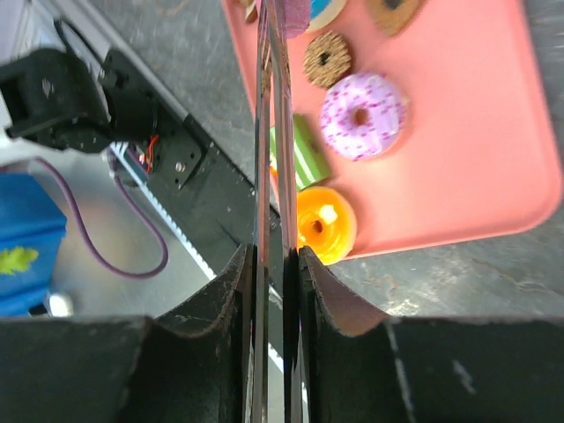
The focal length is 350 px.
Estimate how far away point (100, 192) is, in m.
0.51
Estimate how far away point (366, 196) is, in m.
0.31
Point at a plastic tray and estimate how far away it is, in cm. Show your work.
Position in the image: (472, 174)
Endpoints: (409, 25), (442, 243)
Apparent size = sqrt((442 - 409)**2 + (243 - 25)**2) = 220 px
Physical size ~ 17.5 cm
Distance = focal length * physical size / apparent size = 350 * 17.5 / 220 = 27.8 cm
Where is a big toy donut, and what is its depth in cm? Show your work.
Position in the image: (363, 109)
Endpoints: (330, 147), (392, 84)
Apparent size = sqrt((392 - 330)**2 + (147 - 84)**2) = 88 px
Physical size ~ 6.6 cm
Distance = focal length * physical size / apparent size = 350 * 6.6 / 88 = 26.2 cm
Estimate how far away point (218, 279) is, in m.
0.11
